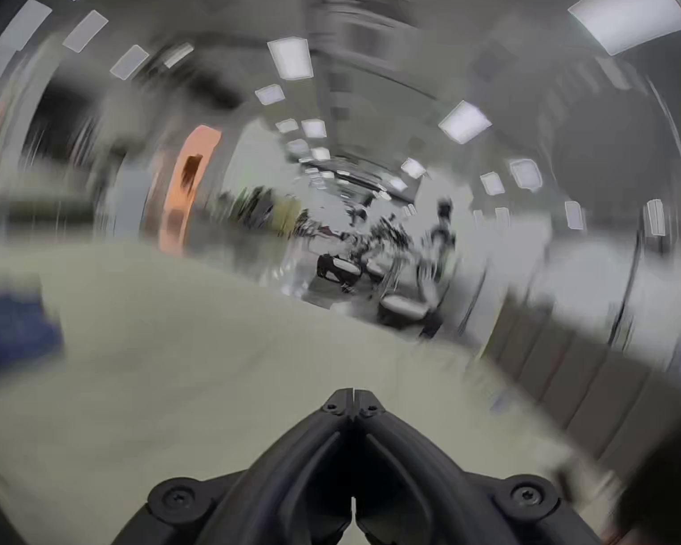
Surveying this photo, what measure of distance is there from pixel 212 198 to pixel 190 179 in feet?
3.494

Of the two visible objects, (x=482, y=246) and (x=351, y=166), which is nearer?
(x=482, y=246)

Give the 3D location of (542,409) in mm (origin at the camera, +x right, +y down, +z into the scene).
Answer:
(647, 432, 554)

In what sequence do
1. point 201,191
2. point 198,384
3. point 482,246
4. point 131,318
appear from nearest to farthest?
point 198,384
point 131,318
point 482,246
point 201,191

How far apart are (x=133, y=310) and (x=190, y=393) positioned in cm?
35.6

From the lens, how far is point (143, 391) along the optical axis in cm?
31.6

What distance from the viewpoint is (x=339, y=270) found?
395.4 centimetres

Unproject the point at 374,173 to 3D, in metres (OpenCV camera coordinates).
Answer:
(1.147, -3.426, 8.288)

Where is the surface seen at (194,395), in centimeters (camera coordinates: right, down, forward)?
(-26.0, 21.1, 36.4)

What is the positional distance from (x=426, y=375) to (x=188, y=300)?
795mm

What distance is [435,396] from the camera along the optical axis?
58.8 cm

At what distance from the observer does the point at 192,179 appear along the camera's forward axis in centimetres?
661.6

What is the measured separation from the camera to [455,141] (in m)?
5.780

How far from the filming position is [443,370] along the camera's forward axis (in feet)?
2.526

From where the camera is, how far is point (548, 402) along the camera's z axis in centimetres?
54.9

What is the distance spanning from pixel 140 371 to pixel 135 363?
29 millimetres

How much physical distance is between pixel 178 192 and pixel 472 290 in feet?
26.854

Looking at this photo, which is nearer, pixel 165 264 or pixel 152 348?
pixel 152 348

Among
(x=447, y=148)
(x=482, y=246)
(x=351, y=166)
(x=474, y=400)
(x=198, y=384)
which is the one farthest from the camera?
(x=351, y=166)

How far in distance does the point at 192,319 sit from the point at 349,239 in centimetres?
353.4

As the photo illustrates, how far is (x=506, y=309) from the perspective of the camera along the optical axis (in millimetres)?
980

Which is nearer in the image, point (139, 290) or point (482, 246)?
point (139, 290)

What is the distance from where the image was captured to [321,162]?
8236 millimetres
